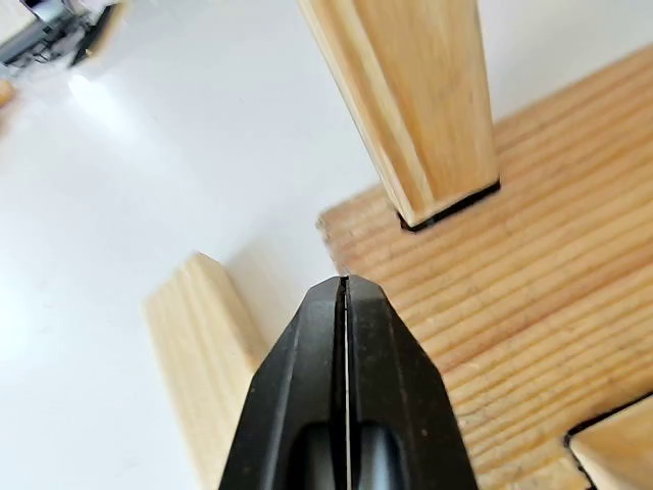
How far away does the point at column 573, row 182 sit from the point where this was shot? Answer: 13.4 cm.
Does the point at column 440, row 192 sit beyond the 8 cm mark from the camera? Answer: Yes.
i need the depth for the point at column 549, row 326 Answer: 11.4 cm.
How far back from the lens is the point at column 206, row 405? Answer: 11.6 cm.
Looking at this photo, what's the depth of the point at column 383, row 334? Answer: 6.6 cm.
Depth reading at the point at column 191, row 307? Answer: 13.5 cm.
